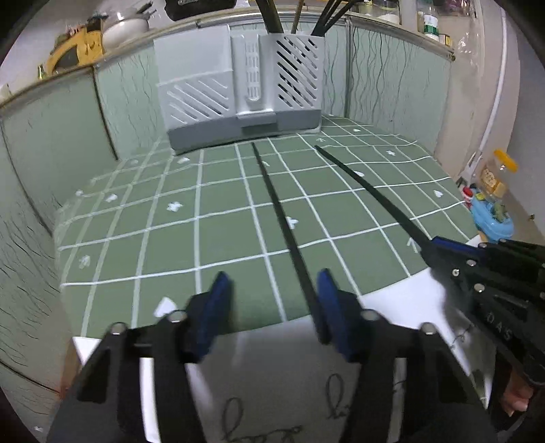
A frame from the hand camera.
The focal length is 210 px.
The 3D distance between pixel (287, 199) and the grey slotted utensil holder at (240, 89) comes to 18 centimetres.
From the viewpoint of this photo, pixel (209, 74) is 21 centimetres away.
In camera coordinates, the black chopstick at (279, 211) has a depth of 17 centimetres.
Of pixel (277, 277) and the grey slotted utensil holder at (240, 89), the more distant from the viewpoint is the grey slotted utensil holder at (240, 89).
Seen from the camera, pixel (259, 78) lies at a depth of 23 centimetres.
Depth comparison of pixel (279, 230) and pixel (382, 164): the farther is pixel (382, 164).
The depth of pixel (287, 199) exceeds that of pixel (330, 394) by 11 centimetres.
